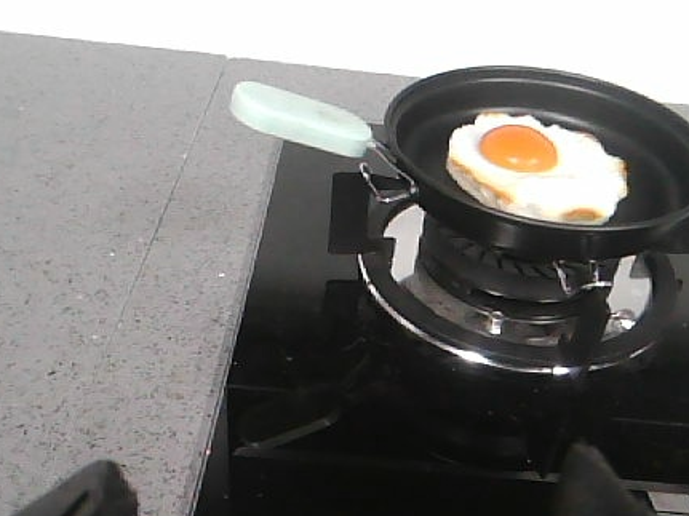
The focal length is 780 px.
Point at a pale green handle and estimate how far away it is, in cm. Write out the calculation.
Location: (278, 112)
Opposite edges: (232, 99), (371, 141)
Size in pixels = sqrt((371 - 232)**2 + (141 - 99)**2) = 145 px
True size ~ 6.3 cm
Distance from the camera = focal length * true size / size in pixels = 780 * 6.3 / 145 = 33.9 cm
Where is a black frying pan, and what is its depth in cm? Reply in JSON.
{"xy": [673, 224], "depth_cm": 34.6}
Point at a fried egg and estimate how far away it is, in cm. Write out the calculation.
Location: (531, 168)
Opposite edges: (450, 143), (624, 196)
Size in pixels = sqrt((624 - 450)**2 + (196 - 143)**2) = 182 px
True size ~ 9.1 cm
Distance from the camera = focal length * true size / size in pixels = 780 * 9.1 / 182 = 39.0 cm
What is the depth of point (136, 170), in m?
0.51
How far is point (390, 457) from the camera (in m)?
0.34
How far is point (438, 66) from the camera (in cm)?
65.7
